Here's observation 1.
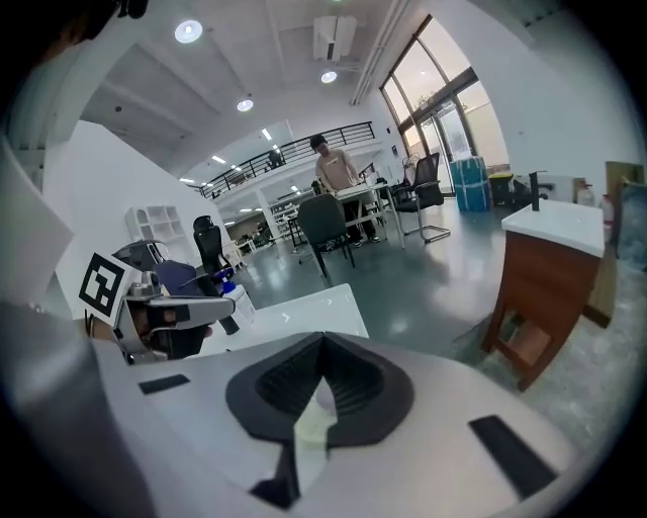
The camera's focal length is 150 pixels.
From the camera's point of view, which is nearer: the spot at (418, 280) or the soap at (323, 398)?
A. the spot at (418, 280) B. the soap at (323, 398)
B
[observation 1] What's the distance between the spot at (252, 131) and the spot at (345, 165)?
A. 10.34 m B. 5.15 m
B
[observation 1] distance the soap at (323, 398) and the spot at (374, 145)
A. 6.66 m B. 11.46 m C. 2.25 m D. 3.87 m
A
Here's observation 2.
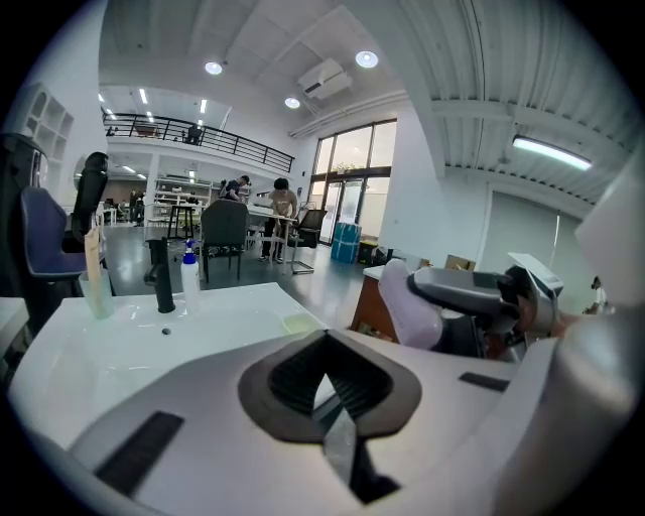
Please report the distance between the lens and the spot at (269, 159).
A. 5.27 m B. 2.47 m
A
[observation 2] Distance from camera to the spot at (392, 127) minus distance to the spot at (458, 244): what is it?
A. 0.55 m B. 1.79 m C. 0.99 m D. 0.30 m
C
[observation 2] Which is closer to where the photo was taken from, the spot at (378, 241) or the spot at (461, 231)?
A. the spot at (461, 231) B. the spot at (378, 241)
A
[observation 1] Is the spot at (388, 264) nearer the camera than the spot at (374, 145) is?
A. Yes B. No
A
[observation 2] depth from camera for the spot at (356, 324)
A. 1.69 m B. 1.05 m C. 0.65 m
B
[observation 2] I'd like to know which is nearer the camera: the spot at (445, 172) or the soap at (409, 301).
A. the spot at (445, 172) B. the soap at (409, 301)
B
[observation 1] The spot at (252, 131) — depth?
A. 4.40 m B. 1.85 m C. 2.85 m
A
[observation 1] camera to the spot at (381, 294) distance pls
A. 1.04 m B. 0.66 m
A
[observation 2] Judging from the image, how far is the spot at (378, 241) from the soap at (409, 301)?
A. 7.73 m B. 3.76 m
B
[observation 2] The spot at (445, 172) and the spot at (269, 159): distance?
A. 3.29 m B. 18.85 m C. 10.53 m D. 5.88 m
D
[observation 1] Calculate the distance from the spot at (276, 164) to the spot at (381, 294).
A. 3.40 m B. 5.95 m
B
